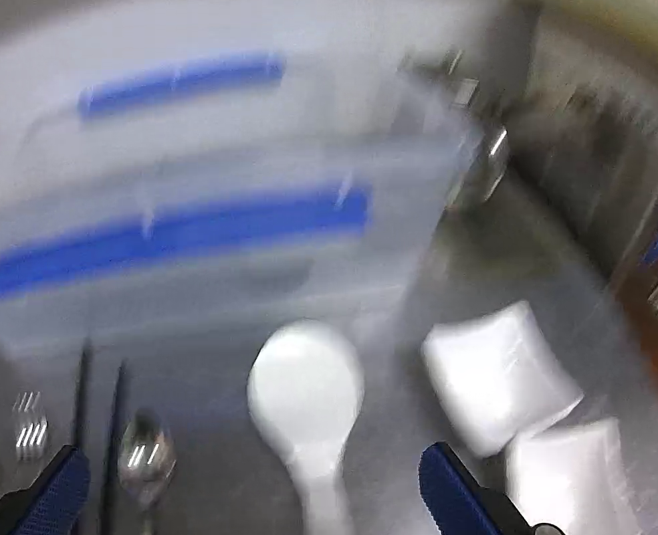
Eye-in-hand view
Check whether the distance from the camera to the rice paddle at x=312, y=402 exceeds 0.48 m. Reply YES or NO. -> NO
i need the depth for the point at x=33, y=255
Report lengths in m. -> 0.184 m or so.
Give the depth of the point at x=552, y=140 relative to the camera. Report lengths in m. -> 0.422 m or so.
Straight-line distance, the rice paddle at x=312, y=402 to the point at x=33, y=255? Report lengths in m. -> Estimated: 0.182 m.
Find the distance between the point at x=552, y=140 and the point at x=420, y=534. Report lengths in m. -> About 0.435 m, straight-line.
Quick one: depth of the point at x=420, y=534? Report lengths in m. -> It's 0.182 m away.
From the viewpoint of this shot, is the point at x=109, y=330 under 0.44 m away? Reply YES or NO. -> YES
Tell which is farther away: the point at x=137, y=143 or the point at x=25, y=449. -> The point at x=137, y=143, it's more distant.
